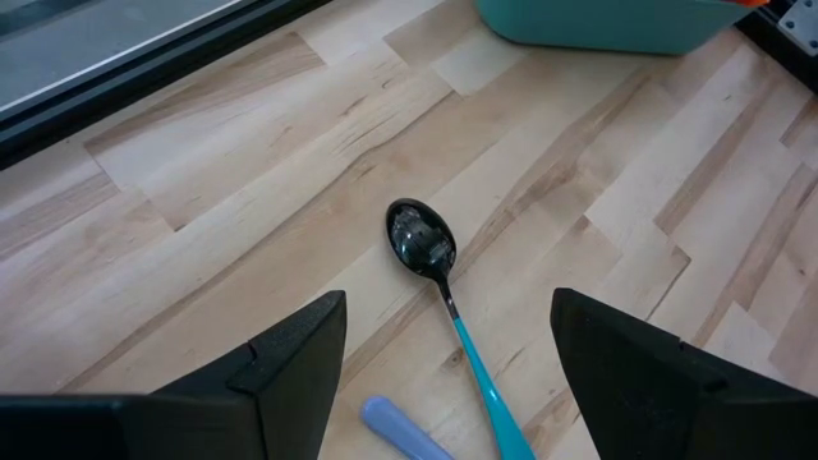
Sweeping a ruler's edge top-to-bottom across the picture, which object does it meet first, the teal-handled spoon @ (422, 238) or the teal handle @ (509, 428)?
The teal-handled spoon.

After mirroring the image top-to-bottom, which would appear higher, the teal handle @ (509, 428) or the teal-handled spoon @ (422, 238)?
The teal handle.

